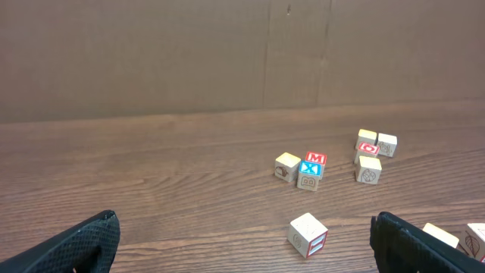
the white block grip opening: 0.047 m
